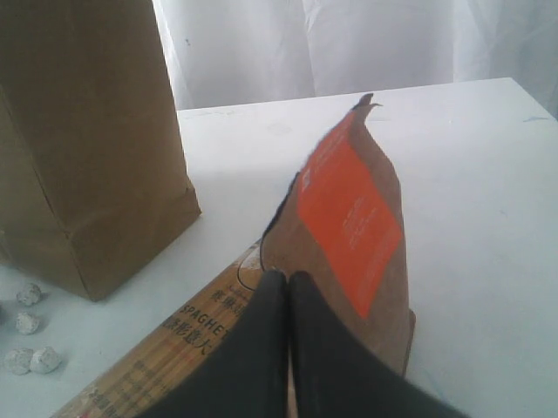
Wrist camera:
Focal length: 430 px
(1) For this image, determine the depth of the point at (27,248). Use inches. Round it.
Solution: Roughly 14 inches from the viewpoint.
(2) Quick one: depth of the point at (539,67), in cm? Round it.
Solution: It's roughly 72 centimeters from the lens.
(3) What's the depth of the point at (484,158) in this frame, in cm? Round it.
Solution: 50 centimeters, roughly.
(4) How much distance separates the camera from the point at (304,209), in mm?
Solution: That's 158 millimeters.
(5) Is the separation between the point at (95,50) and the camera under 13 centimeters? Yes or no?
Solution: no
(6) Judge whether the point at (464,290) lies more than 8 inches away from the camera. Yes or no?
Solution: yes
